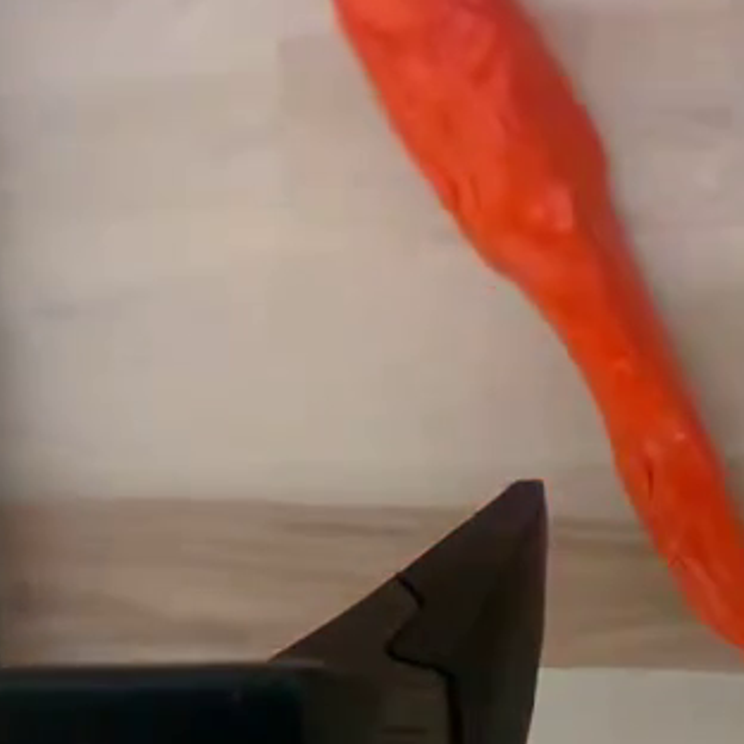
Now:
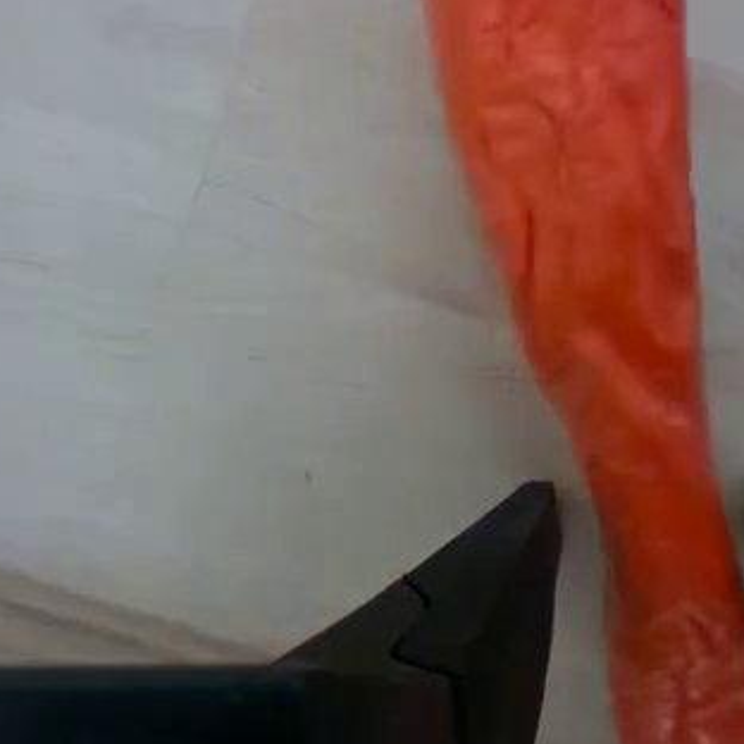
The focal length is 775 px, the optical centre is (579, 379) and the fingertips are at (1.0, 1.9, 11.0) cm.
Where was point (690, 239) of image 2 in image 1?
[576, 143]
